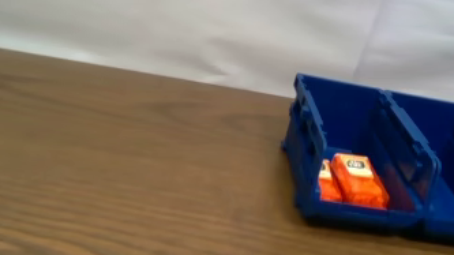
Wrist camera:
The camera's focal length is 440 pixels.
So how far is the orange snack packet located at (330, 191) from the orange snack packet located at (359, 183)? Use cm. 2.7 cm
